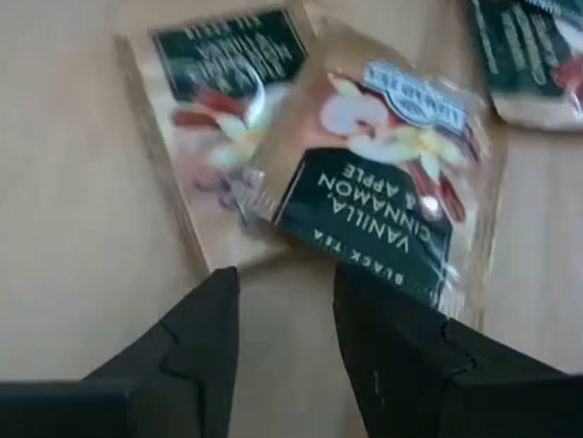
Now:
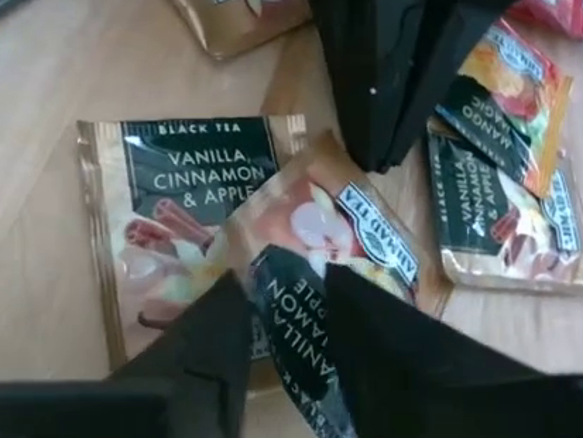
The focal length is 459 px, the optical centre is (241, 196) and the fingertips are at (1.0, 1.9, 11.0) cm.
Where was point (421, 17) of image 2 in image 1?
out of view
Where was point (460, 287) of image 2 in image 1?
[519, 130]
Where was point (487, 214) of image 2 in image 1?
[546, 61]
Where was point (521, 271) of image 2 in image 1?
out of view
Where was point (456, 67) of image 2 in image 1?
out of view
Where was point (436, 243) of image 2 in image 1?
[487, 89]
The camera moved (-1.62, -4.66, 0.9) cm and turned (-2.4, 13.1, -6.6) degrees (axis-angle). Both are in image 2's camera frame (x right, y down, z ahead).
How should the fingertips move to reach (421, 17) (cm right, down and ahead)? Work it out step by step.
Match in image 1: out of view, so can't triangulate
Depth: about 12.8 cm
Right of the camera = (x - centre x) * depth / focal length = (421 - 241) * 12.8 / 459 = 5.0 cm
Down from the camera = (y - centre y) * depth / focal length = (17 - 196) * 12.8 / 459 = -5.0 cm
Offset = (right, down, depth) - fingertips = (5.0, -5.0, 12.8) - (1.0, 1.9, 11.0) = (4.0, -6.9, 1.8) cm
Between the fingers? no
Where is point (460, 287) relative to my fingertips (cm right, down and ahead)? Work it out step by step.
Match in image 1: (519, 130)
Lens distortion: small
Without the rotation = (519, 130) rotated by (2.4, -13.1, 6.6) degrees = (398, 142)
Parallax in y = 142 - 287 = -145 px
Pixels from centre = 142 - 196 = -54 px
Depth = (focal length * move down - pixels from centre * move ahead) / parallax = (459 * (-4.66) - (-54) * 0.9) / (-145) = (-2138.94 - (-48.6)) / (-145) = -2090.34 / (-145) = 14.4 cm
Right of the camera = (x - centre x) * depth / focal length = (460 - 241) * 14.4 / 459 = 6.9 cm
Down from the camera = (y - centre y) * depth / focal length = (287 - 196) * 14.4 / 459 = 2.9 cm
Offset = (right, down, depth) - fingertips = (6.9, 2.9, 14.4) - (1.0, 1.9, 11.0) = (5.9, 1.0, 3.4) cm
Between the fingers? no
